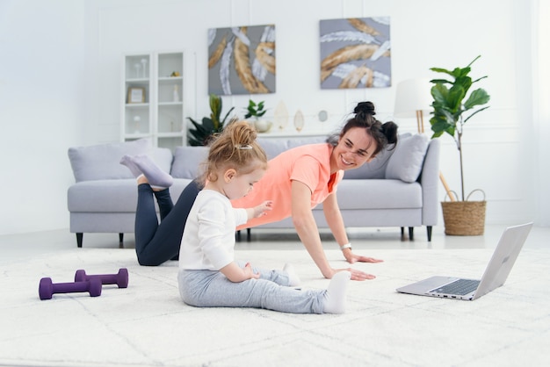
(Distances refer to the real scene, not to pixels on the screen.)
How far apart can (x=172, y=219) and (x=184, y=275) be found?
76 centimetres

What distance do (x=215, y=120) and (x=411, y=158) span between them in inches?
99.2

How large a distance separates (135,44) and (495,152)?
4401mm

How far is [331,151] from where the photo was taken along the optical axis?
5.89ft

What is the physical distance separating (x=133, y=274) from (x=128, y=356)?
3.73ft

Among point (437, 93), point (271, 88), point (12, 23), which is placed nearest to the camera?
point (437, 93)

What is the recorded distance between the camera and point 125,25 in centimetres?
580

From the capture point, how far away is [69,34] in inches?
219

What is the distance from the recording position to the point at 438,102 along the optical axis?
3.74 meters

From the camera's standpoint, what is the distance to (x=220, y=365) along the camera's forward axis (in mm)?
834

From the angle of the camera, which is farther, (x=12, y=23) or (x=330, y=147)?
(x=12, y=23)

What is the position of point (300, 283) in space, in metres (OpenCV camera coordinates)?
(0.09, 0.36, 1.67)

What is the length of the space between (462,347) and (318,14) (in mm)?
5036

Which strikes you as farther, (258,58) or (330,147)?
(258,58)

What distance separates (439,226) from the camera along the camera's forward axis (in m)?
4.80

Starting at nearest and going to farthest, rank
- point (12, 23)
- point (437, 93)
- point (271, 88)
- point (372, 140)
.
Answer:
1. point (372, 140)
2. point (437, 93)
3. point (12, 23)
4. point (271, 88)

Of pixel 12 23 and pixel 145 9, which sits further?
pixel 145 9

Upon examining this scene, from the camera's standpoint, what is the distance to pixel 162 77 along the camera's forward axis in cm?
550

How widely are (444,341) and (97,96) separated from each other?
5662 millimetres

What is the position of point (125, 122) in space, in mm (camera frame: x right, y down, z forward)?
(-1770, -721, 5523)

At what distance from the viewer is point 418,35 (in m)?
5.23

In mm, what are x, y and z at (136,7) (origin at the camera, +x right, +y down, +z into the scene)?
(-1707, -2174, 5770)

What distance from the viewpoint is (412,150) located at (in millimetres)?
3387
